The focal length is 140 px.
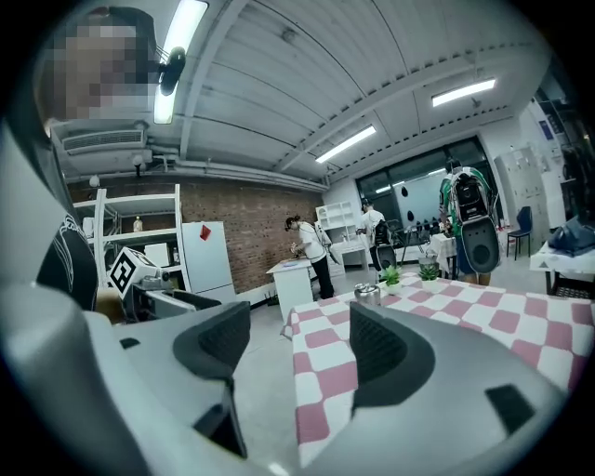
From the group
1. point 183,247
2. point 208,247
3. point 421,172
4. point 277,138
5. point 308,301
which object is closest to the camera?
point 183,247

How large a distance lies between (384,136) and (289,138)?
2.05 m

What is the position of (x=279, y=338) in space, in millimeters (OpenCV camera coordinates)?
(-203, 1227, 1424)

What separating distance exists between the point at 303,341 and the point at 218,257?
5.547 ft

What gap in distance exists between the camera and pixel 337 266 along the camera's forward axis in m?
3.26

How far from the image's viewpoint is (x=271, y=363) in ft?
3.34

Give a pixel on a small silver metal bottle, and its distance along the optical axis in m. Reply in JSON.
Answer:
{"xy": [368, 294], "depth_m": 0.238}

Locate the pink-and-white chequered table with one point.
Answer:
(320, 378)

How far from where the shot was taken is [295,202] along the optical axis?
141.82 inches

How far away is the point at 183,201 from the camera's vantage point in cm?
189.7

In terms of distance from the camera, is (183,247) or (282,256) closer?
(183,247)

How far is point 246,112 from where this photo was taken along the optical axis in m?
1.49

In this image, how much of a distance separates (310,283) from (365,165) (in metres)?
3.31

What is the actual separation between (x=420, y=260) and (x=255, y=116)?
3428mm

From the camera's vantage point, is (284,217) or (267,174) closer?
(267,174)

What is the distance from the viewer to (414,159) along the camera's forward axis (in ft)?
8.70

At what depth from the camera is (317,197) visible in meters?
4.31

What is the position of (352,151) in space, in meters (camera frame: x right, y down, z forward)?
(1.331, -1.991, 2.892)

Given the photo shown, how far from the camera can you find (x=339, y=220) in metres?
3.67
